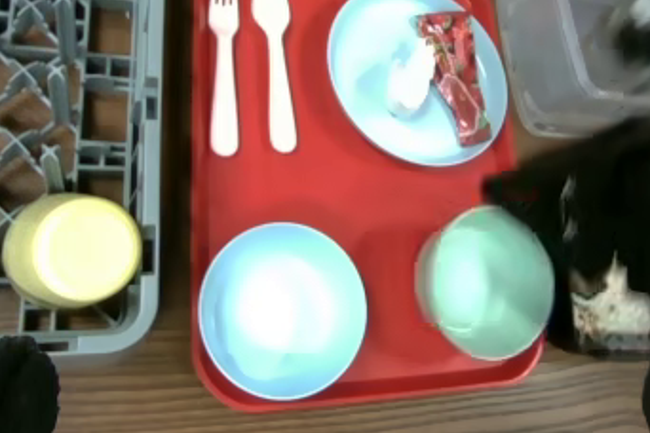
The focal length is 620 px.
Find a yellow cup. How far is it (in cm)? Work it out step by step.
Position in the image: (73, 247)
Edge pixels: (2, 250), (141, 250)
Size in the image = 141 - 2 = 139 px
Physical size ~ 7.3 cm
Depth = focal length * physical size / size in the image = 620 * 7.3 / 139 = 32.6 cm
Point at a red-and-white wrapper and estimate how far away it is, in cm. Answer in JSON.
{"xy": [460, 76], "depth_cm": 58.4}
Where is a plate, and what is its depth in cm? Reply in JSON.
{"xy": [369, 33], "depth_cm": 57.2}
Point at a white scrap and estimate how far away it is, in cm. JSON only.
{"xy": [401, 82], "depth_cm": 55.8}
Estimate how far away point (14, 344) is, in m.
0.086
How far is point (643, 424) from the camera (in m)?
0.554
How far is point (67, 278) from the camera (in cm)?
32.5
